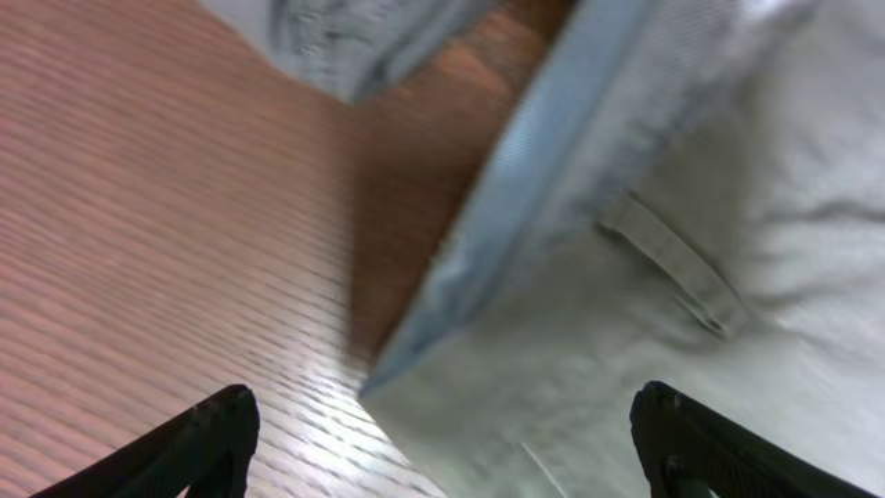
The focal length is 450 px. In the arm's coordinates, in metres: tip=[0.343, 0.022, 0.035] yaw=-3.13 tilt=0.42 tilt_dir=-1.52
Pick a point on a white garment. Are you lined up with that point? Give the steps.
White garment: at (502, 412)
Where the gripper would land: (445, 354)
Gap right in the image ≈ 0.018 m
Gap up in the image ≈ -0.018 m
Image right, in the arm's axes = (cos(yaw), sin(yaw)) = (cos(-3.13), sin(-3.13)) = (-1.000, -0.012)
Image up, in the arm's axes = (-sin(yaw), cos(yaw)) = (0.012, -1.000)
Move = gap right × image right + gap up × image up = 0.018 × (-1.000, -0.012) + (-0.018) × (0.012, -1.000) = (-0.018, 0.018) m
Goal = tip + move = (0.343, 0.022) + (-0.018, 0.018) = (0.325, 0.040) m
Length of the move = √((-0.018)² + 0.018²) = 0.025 m
Lined up (within 0.02 m)? 0.025 ≥ 0.02, so no
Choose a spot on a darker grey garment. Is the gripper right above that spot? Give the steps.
Darker grey garment: at (349, 46)
Where the gripper would land: (445, 354)
Gap right in the image ≈ -0.024 m
Gap up in the image ≈ 0.082 m
Image right, in the arm's axes = (cos(yaw), sin(yaw)) = (cos(-3.13), sin(-3.13)) = (-1.000, -0.012)
Image up, in the arm's axes = (-sin(yaw), cos(yaw)) = (0.012, -1.000)
Move = gap right × image right + gap up × image up = -0.024 × (-1.000, -0.012) + 0.082 × (0.012, -1.000) = (0.025, -0.082) m
Goal = tip + move = (0.343, 0.022) + (0.025, -0.082) = (0.368, -0.060) m
Length of the move = √(0.025² + (-0.082)²) = 0.086 m
Lined up (within 0.02 m)? 0.086 ≥ 0.02, so no
